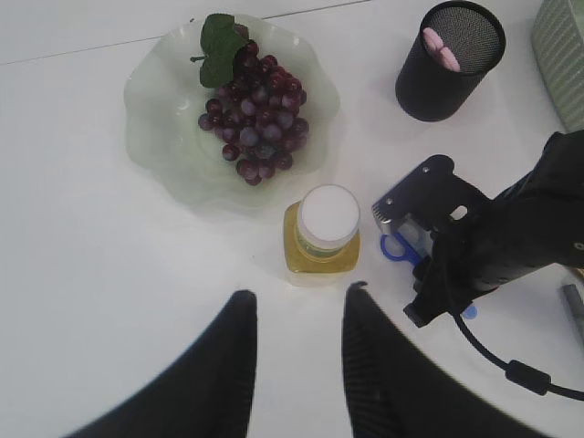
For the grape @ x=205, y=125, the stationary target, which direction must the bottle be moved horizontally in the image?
left
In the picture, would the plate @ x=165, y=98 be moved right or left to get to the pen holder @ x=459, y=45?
right
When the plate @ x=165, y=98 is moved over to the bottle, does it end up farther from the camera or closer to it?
closer
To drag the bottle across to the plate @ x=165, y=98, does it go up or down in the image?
up
